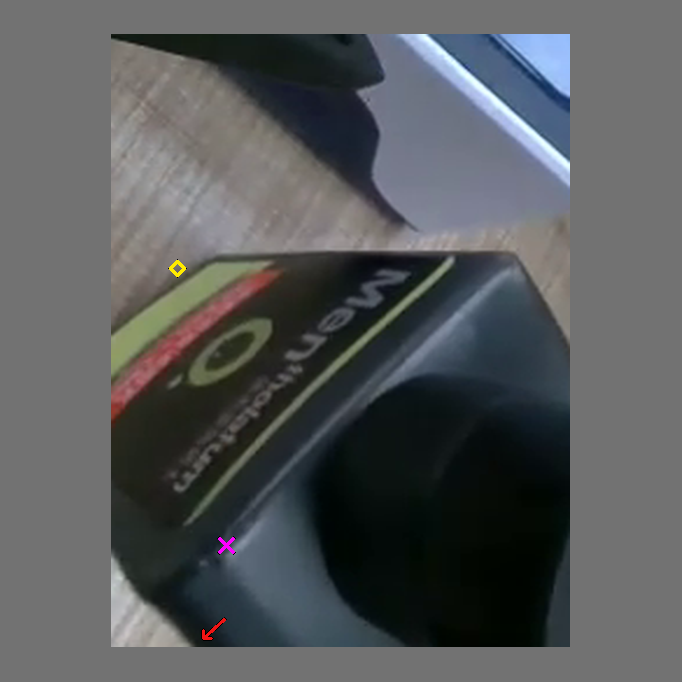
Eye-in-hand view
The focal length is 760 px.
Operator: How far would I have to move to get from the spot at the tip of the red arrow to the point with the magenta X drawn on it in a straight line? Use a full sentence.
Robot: The actual distance between the spot at the tip of the red arrow and the point with the magenta X drawn on it is close to 1.2 cm.
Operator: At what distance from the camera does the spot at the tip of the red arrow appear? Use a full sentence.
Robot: Relative to the camera, the spot at the tip of the red arrow sits at a depth of 8.9 cm.
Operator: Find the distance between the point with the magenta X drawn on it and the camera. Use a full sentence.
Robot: The point with the magenta X drawn on it appears at a camera distance of 8.6 cm.
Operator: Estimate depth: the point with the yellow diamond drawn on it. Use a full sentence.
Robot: The point with the yellow diamond drawn on it appears at a camera distance of 19.7 cm.
